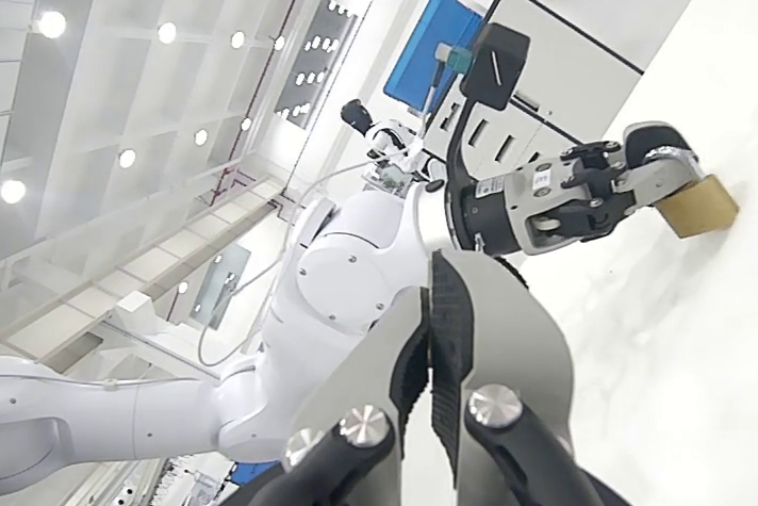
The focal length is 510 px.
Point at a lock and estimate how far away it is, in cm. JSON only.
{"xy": [701, 207], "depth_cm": 29.6}
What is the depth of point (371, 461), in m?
0.08
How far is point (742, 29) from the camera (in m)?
0.38
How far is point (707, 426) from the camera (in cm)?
23.1
